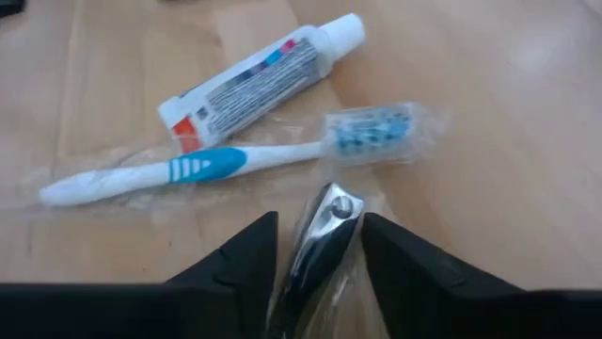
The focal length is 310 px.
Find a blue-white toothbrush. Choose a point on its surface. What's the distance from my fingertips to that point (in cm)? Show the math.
Where the fingertips would meet: pixel (327, 223), depth ≈ 10.9 cm
Blue-white toothbrush: pixel (208, 169), depth ≈ 12.2 cm
Ahead = object depth - fingertip depth = 12.2 - 10.9 = 1.3 cm
Right of the fingertips ≈ -4.6 cm
Down from the fingertips ≈ -1.9 cm
Straight-line distance = √(ahead² + right² + down²) = √(1.3² + (-4.6)² + (-1.9)²) = 5.1 cm
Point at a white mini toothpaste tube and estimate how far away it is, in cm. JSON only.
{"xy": [259, 79], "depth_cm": 13.8}
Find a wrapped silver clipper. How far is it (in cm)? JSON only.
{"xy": [324, 236], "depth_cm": 9.6}
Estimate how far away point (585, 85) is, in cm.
13.2
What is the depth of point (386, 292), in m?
0.085
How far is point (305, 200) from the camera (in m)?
0.121
